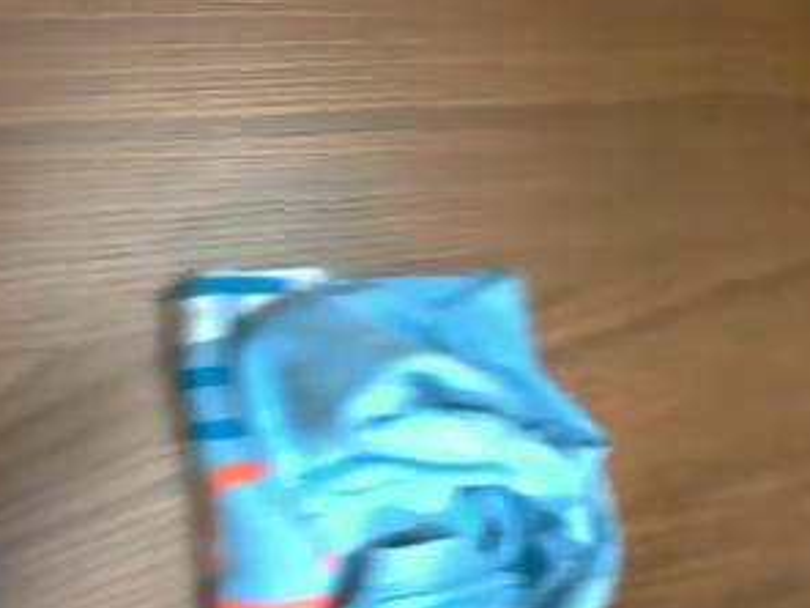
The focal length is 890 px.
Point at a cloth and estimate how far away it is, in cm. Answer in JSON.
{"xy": [400, 456], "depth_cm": 33.3}
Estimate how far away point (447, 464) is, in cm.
34.5
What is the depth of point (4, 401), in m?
0.341
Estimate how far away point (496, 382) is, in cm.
35.3
